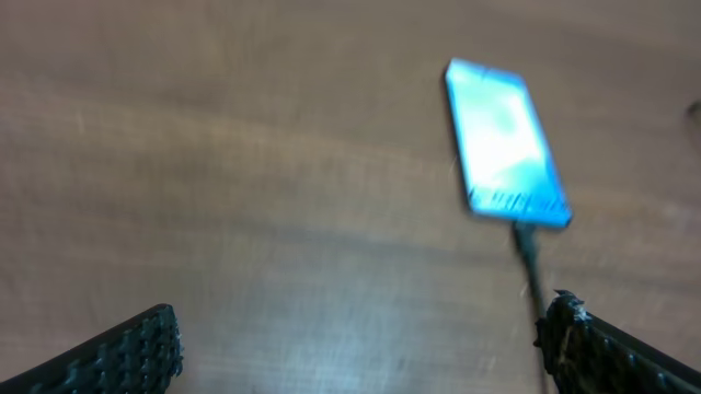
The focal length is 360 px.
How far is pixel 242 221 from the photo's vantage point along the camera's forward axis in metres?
0.19

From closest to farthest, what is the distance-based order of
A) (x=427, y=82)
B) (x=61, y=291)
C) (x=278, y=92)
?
(x=61, y=291) → (x=278, y=92) → (x=427, y=82)

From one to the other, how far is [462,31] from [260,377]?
37.3cm

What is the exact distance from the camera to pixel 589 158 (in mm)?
295

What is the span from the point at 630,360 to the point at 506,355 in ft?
0.42

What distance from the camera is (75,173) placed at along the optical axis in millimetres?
183

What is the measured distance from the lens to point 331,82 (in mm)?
271

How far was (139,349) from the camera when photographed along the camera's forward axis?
7.9 cm

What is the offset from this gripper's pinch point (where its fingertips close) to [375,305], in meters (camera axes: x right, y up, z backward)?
(0.013, -0.021, -0.084)

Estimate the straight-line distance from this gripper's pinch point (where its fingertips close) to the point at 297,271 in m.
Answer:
0.09

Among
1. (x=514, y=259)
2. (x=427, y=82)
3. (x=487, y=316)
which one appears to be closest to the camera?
(x=487, y=316)

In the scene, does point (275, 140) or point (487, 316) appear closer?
point (487, 316)

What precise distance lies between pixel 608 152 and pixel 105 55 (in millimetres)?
398

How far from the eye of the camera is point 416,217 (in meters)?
0.22

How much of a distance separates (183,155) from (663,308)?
12.06 inches

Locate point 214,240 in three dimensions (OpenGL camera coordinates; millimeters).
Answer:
(-70, -21, -180)

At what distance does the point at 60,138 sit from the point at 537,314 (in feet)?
0.92

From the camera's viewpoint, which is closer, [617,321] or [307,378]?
[307,378]

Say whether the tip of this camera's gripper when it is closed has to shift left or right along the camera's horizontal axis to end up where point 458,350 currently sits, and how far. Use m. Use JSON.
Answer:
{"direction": "right", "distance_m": 0.054}

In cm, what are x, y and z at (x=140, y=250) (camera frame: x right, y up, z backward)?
(-10.1, -2.5, -16.9)

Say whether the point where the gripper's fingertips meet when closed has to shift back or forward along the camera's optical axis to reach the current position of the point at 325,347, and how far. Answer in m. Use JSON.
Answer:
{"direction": "forward", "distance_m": 0.067}

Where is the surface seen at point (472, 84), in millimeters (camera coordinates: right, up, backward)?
(101, 95, -297)

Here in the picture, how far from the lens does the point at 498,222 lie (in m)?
0.23

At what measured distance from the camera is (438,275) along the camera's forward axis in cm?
19.7

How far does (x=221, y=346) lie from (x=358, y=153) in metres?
0.14

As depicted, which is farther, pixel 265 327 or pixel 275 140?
pixel 275 140

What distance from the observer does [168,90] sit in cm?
22.8
